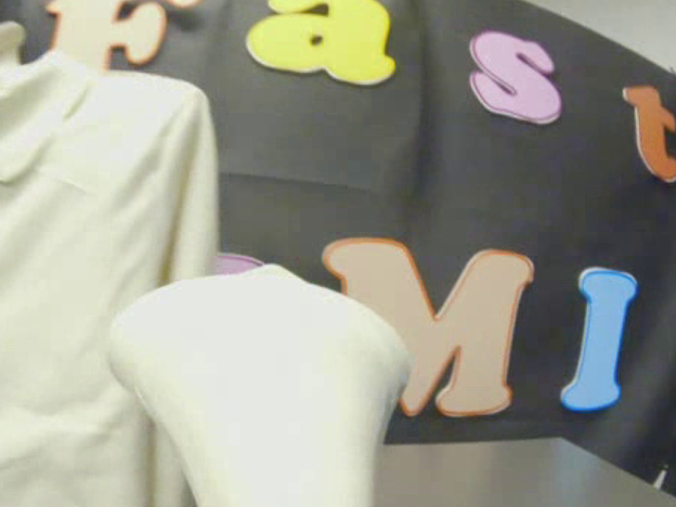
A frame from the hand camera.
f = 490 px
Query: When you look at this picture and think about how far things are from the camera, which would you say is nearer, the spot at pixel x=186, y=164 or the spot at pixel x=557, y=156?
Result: the spot at pixel x=186, y=164
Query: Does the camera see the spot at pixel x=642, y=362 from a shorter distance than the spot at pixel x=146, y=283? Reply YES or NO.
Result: NO
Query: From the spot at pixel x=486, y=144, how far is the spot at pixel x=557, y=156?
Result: 5.8 inches
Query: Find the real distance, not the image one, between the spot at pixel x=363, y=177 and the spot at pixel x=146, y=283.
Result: 18.9 inches
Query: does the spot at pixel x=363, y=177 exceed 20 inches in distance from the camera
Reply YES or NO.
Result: YES
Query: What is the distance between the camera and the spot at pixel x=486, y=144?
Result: 30.5 inches
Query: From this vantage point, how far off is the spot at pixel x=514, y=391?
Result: 30.0 inches
